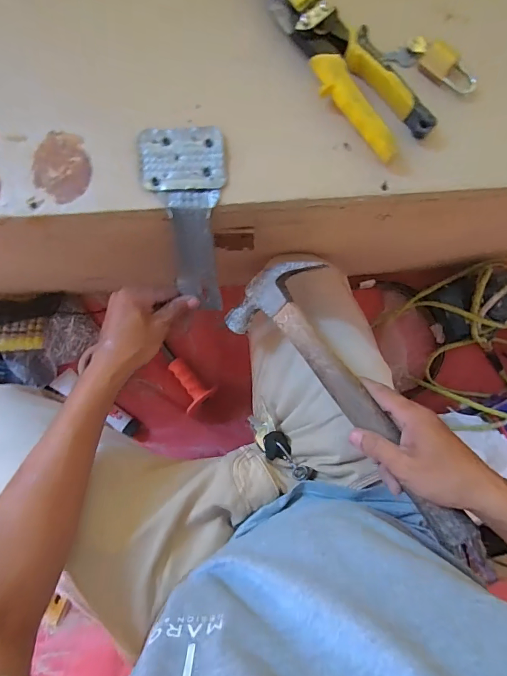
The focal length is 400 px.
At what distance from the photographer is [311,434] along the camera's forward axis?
46.5cm

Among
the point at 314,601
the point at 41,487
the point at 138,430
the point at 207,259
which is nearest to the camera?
the point at 314,601

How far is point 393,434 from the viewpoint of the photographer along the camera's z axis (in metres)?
0.377

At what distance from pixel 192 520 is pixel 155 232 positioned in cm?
29.6

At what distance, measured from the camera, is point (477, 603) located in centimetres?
22.4

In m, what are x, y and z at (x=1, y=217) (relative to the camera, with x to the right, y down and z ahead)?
(-0.233, -0.112, 0.373)

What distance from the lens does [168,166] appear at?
368 mm

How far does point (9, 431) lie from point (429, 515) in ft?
1.455

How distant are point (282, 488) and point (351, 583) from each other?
19.2cm

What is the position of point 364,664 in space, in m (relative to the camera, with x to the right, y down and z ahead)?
(0.058, 0.171, 0.211)

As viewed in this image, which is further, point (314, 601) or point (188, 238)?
point (188, 238)

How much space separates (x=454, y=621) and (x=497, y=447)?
0.558 metres

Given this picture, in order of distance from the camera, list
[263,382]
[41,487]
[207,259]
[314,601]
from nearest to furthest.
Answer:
1. [314,601]
2. [41,487]
3. [207,259]
4. [263,382]

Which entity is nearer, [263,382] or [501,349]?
[263,382]

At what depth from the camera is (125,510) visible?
43.0 centimetres

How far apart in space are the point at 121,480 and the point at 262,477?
153 millimetres

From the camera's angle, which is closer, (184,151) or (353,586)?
(353,586)

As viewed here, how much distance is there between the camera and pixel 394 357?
734 millimetres

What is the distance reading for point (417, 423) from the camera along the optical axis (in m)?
0.355

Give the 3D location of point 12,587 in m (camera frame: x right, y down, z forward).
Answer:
(-0.183, 0.190, 0.308)

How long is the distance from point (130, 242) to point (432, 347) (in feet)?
1.908

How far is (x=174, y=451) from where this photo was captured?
0.758 meters

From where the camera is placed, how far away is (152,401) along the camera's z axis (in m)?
0.745
